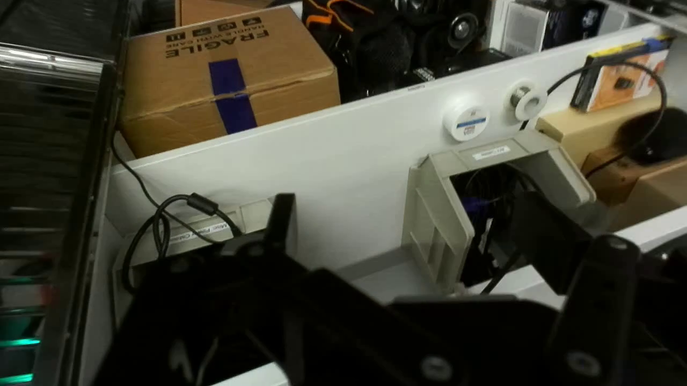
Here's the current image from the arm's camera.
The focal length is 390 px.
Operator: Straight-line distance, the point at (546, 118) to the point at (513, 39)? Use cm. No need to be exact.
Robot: 20
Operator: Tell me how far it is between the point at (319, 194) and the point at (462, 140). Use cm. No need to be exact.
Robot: 25
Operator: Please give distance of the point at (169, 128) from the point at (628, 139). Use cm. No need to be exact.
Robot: 77
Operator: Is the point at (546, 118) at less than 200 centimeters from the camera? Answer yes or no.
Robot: Yes.
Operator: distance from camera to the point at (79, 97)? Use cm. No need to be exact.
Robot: 52
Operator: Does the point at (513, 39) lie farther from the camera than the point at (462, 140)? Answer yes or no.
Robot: Yes.
